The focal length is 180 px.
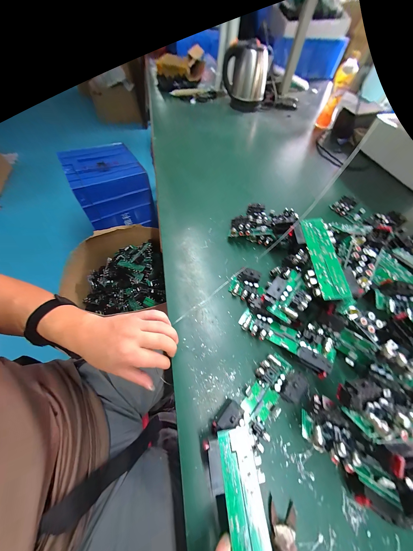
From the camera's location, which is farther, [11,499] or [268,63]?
[268,63]

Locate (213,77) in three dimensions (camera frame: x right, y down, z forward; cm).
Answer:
(3.2, -94.1, 86.9)

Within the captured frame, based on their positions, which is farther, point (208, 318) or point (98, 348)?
point (208, 318)

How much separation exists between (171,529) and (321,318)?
42.9 centimetres

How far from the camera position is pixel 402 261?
379 millimetres

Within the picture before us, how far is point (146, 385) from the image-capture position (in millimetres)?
264

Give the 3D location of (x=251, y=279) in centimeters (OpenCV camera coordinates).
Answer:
(8.5, 0.7, 34.8)

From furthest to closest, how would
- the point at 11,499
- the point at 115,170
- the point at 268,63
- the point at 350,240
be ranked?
the point at 115,170
the point at 268,63
the point at 350,240
the point at 11,499

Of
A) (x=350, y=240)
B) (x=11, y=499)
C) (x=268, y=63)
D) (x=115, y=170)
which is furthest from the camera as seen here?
(x=115, y=170)

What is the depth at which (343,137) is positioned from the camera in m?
0.723

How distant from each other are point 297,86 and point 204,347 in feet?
4.762

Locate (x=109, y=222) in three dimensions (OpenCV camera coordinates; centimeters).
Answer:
(-58.8, -32.2, 110.5)

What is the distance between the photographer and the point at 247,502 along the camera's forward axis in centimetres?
18.2

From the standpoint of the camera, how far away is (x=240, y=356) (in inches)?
11.75

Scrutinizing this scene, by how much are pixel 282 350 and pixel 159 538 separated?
0.357m

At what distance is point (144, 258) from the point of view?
1012 millimetres

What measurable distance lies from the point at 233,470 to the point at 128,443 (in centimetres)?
25.2

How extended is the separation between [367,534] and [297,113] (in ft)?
4.239

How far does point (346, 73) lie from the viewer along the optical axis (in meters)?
0.674

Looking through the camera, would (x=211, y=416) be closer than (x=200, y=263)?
Yes

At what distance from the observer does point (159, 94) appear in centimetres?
85.2

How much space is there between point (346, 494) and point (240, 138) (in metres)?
1.194

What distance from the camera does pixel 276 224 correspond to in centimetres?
36.9
